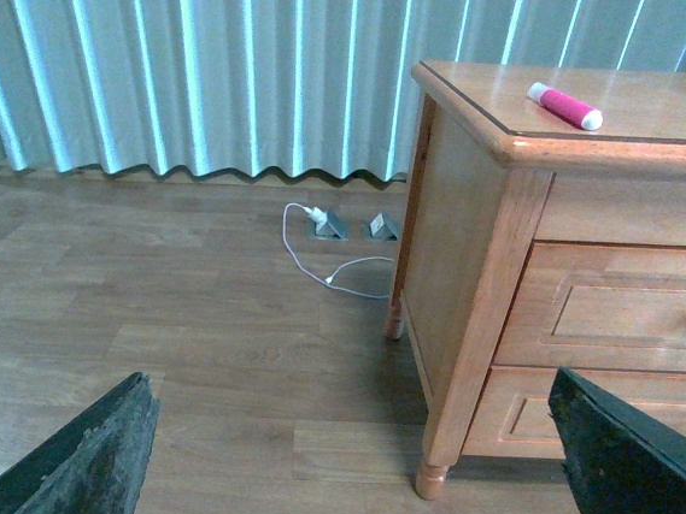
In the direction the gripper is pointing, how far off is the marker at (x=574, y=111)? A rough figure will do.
Still 0.34 m.
